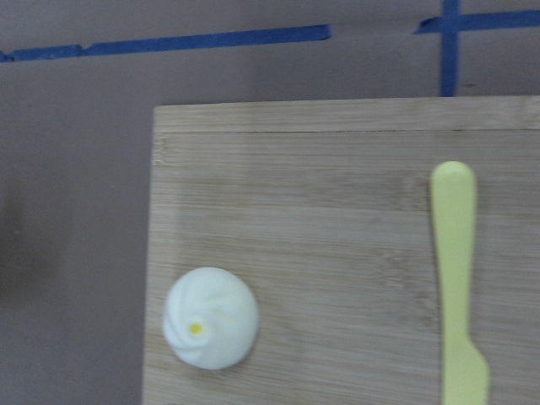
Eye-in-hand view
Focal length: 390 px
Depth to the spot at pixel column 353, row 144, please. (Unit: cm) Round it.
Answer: 22 cm.
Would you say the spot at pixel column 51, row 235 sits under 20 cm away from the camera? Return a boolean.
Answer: False
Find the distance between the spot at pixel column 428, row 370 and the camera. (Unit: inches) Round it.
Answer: 8 in.
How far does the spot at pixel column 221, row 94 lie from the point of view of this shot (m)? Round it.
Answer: 0.26 m.
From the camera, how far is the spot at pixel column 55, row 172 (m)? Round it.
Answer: 0.30 m.
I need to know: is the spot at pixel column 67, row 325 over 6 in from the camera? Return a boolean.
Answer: True
